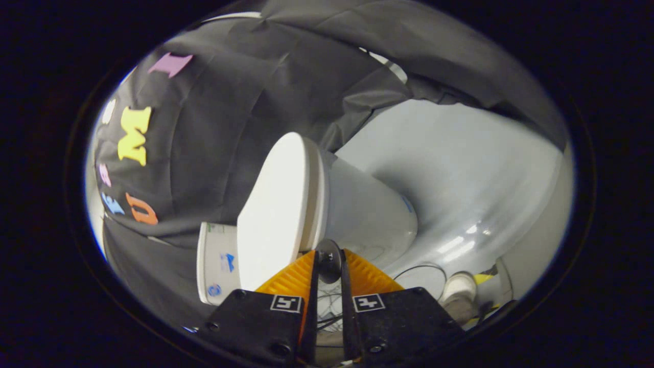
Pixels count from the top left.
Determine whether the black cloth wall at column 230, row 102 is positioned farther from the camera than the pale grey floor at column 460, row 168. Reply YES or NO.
YES

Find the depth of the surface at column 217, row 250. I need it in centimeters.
~41.9 centimeters

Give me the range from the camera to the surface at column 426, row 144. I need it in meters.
~0.532 meters

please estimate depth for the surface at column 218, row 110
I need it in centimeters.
~58.0 centimeters

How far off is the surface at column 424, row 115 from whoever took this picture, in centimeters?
~54.9 centimeters

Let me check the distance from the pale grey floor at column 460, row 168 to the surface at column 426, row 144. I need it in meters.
~0.176 meters

